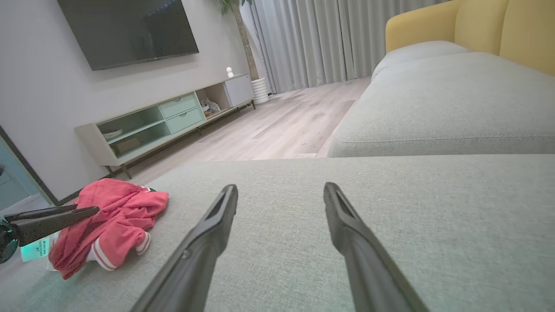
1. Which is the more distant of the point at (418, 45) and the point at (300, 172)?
point at (418, 45)
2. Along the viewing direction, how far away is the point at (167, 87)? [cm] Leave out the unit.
233
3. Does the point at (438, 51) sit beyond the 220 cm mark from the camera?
No
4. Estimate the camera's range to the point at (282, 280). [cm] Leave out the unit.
18
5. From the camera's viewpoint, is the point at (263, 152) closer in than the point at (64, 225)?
No
